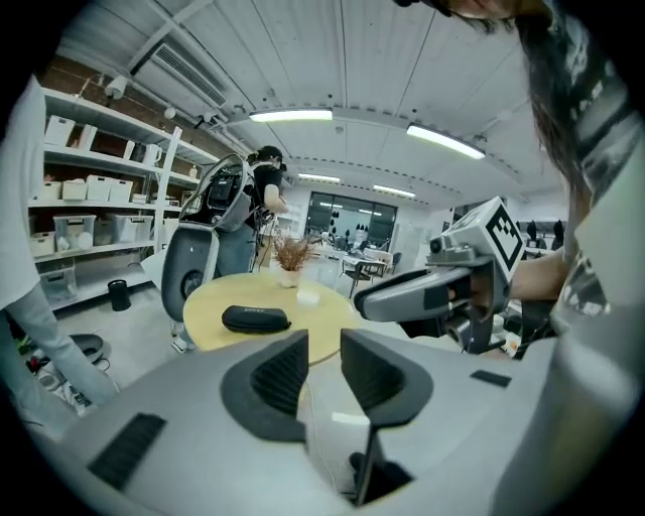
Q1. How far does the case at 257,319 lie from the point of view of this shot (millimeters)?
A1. 328

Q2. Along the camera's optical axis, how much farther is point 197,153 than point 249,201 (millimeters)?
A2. 814

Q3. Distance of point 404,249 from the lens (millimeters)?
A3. 4878

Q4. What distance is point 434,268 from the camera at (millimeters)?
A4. 157

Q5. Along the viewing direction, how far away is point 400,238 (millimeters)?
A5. 4917

